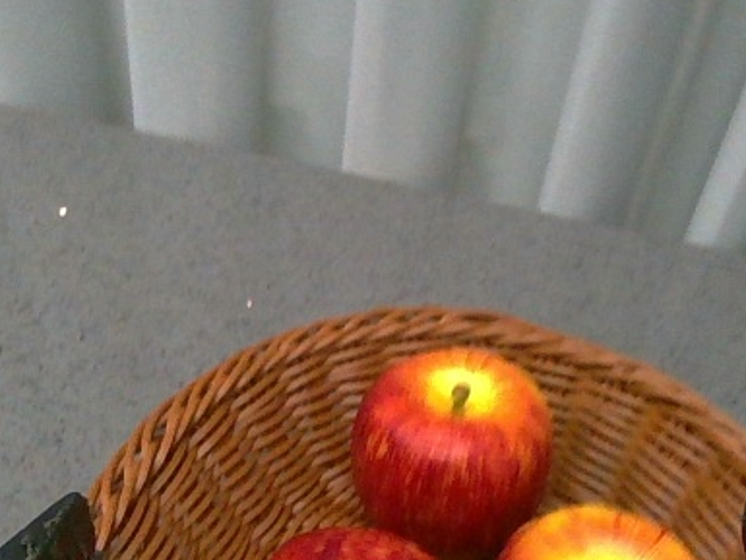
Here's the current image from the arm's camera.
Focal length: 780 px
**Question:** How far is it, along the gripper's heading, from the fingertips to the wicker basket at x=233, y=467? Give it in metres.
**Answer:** 0.150 metres

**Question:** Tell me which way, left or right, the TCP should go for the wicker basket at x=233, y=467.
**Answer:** Left

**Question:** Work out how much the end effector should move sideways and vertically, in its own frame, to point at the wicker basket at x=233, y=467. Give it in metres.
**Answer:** Left by 0.046 metres, down by 0.118 metres

